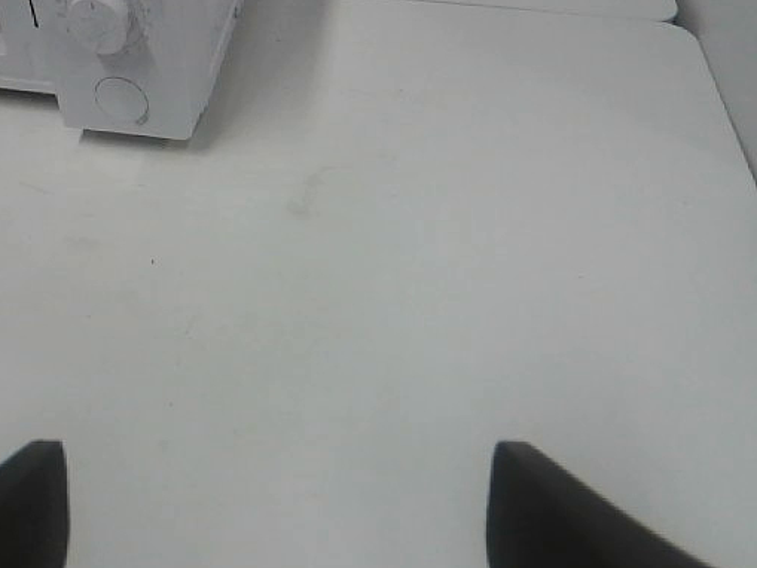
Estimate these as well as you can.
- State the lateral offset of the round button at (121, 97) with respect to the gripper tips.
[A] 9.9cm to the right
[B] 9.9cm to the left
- [B] 9.9cm to the left
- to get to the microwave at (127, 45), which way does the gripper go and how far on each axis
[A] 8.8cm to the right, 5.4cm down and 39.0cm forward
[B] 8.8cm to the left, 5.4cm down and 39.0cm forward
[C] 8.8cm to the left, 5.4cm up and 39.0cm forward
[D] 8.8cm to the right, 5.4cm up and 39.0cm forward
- [C] 8.8cm to the left, 5.4cm up and 39.0cm forward
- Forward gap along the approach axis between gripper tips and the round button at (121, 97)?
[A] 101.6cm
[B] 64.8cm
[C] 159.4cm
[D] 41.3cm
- [D] 41.3cm
